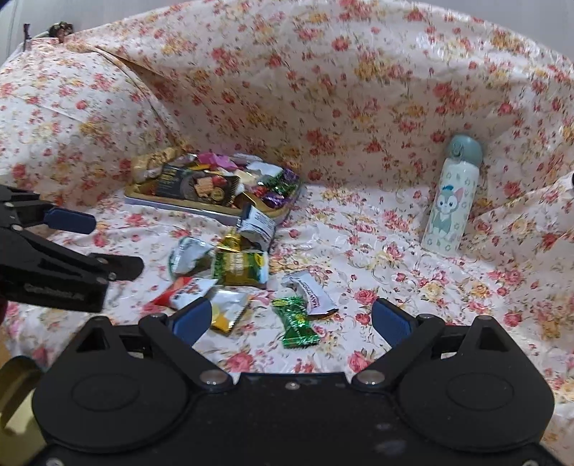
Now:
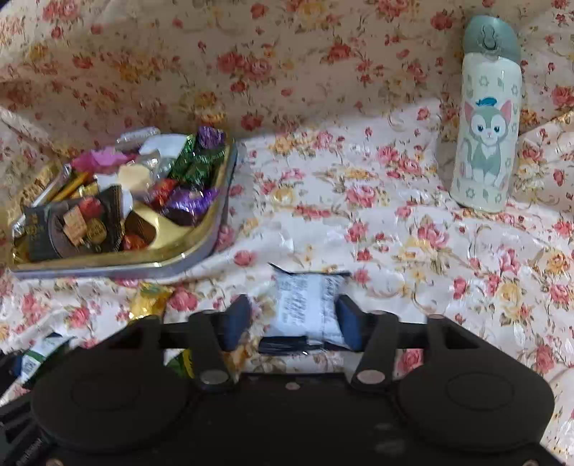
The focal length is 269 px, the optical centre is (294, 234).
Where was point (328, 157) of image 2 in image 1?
[353, 208]
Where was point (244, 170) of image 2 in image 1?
[303, 200]
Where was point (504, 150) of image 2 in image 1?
[454, 217]
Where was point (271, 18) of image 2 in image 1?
[342, 119]
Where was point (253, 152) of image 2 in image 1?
[310, 193]
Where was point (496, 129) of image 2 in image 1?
[450, 204]
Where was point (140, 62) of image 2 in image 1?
[263, 115]
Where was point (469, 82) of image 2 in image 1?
[442, 176]
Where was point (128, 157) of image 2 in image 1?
[238, 167]
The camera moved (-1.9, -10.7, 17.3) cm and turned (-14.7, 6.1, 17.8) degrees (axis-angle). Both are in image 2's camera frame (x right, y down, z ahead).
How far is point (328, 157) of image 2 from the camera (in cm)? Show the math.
Match in image 1: (353, 208)
Lens distortion: small
Corrected for the turn = (353, 208) rotated by (14.7, -6.1, -17.8) degrees = (305, 123)
Shift in y = 123 - 157 = -34 px
Pixels from centre = 123 - 234 = -111 px
Depth = (focal length × move down - pixels from centre × move ahead) / shift = (269 × (-10.7) - (-111) × 17.3) / (-34) = (-2878.3 - (-1920.3)) / (-34) = -958 / (-34) = 28.2 cm
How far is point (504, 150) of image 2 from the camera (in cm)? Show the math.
Match in image 1: (454, 217)
Lens distortion: too large to triangulate
Depth by eye ≈ 18.1 cm
